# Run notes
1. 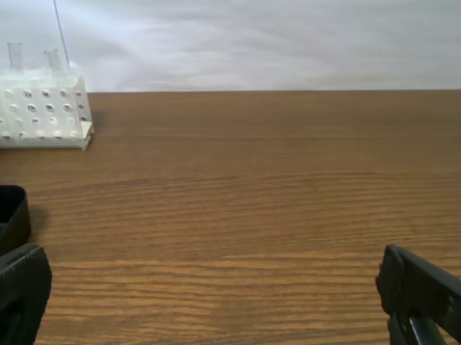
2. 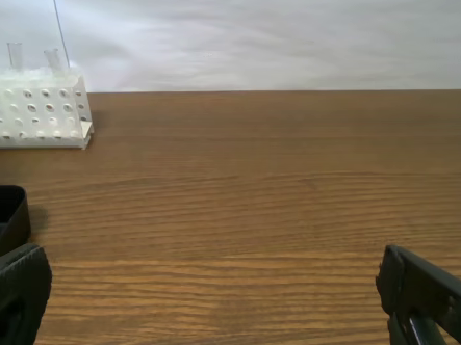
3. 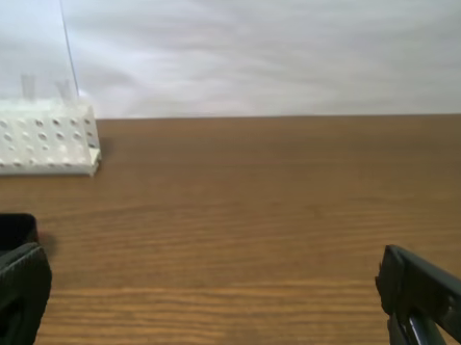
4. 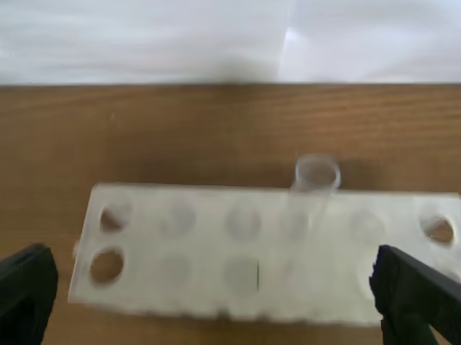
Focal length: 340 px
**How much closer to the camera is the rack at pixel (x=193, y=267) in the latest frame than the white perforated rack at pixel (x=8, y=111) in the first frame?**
26.9 cm

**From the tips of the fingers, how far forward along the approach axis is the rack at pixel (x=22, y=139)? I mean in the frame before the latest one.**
29.5 cm

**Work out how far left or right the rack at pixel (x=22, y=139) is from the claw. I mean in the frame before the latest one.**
left 26.7 cm

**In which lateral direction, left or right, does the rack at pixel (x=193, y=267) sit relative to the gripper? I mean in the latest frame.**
left

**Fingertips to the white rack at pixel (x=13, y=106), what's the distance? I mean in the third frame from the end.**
41.8 cm

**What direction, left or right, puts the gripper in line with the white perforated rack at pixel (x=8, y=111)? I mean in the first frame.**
left

